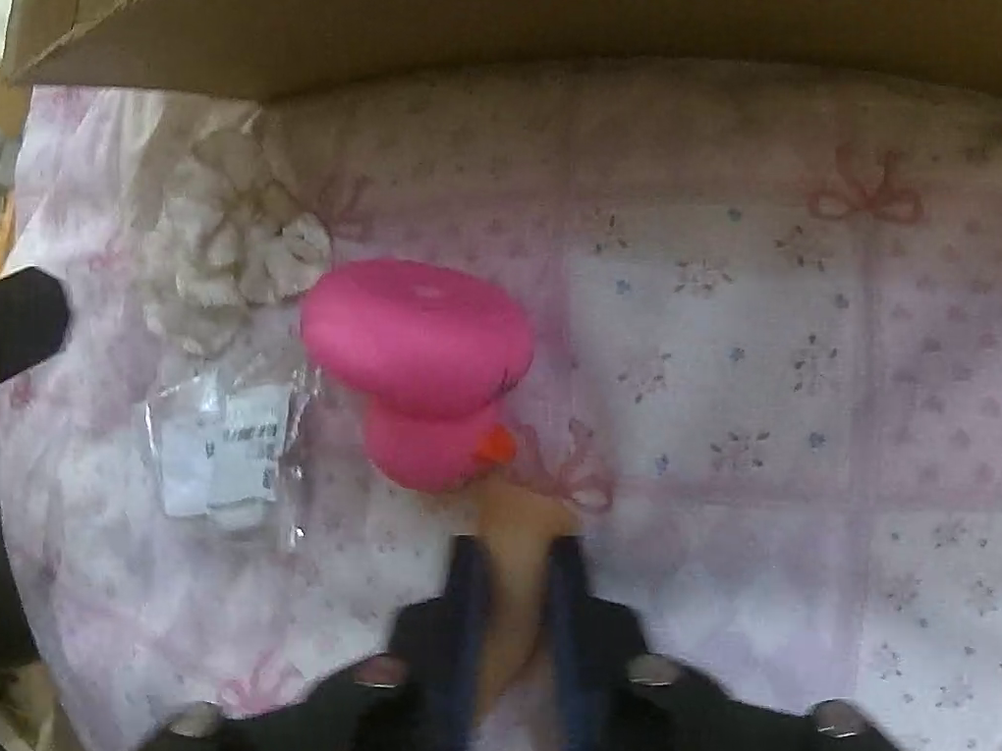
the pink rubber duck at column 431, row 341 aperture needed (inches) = 1.3
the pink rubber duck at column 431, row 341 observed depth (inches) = 3.9
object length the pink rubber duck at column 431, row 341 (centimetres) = 4.7
